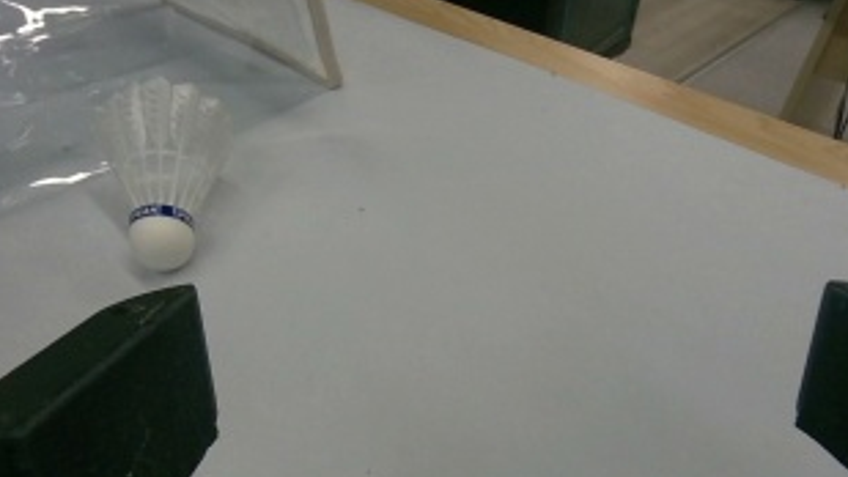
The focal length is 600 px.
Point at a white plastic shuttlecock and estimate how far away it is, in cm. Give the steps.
Position in the image: (163, 124)
Edge pixels: (151, 81), (194, 232)
Apparent size = sqrt((194 - 151)^2 + (232 - 81)^2) = 157 px
True size: about 7.0 cm
Depth = focal length * true size / apparent size = 600 * 7.0 / 157 = 26.8 cm
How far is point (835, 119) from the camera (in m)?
1.462
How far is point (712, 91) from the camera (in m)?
2.034
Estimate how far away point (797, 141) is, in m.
0.415
